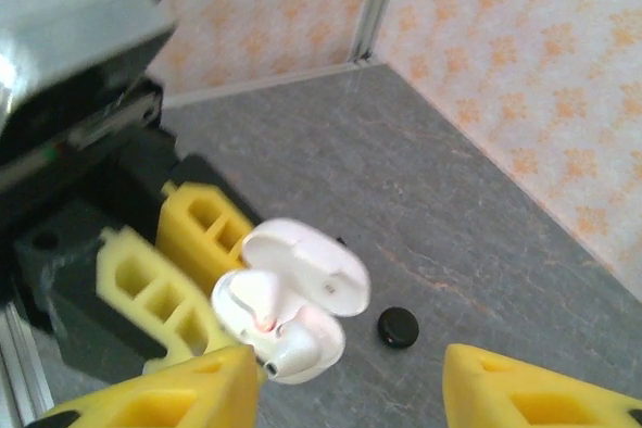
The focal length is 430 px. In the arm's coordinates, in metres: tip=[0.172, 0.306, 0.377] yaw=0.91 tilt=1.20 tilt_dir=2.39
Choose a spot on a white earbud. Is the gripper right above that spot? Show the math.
White earbud: at (297, 352)
Going straight down, the gripper lands: below the picture
Offset right in the picture ≈ -0.009 m
Offset up in the picture ≈ 0.015 m
Picture right, in the arm's axes = (cos(yaw), sin(yaw)) = (cos(0.91), sin(0.91)) = (0.614, 0.790)
Picture up, in the arm's axes = (-sin(yaw), cos(yaw)) = (-0.790, 0.614)
Move = offset right · picture right + offset up · picture up = -0.009 · (0.614, 0.790) + 0.015 · (-0.790, 0.614) = (-0.017, 0.002) m
Goal = tip + move = (0.172, 0.306) + (-0.017, 0.002) = (0.155, 0.308) m
Length of the move = √((-0.017)² + 0.002²) = 0.017 m
Lined up (within 0.02 m)? 0.017 < 0.02, so yes
